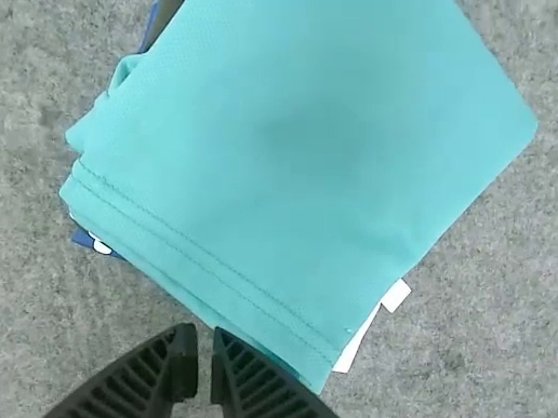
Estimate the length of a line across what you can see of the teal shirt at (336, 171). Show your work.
True span ~ 14.0 cm
Edge pixels: (166, 28), (428, 249)
Apparent span = sqrt((428 - 166)**2 + (249 - 28)**2) = 343 px
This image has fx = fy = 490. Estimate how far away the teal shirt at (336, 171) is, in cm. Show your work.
Depth = focal length * true span / apparent span = 490 * 14.0 / 343 = 20.0 cm
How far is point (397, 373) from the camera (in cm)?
29.7
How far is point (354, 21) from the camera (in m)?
0.192
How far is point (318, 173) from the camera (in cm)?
19.8
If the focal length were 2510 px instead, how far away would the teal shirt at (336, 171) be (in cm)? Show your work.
Depth = focal length * true span / apparent span = 2510 * 14.0 / 343 = 102.4 cm
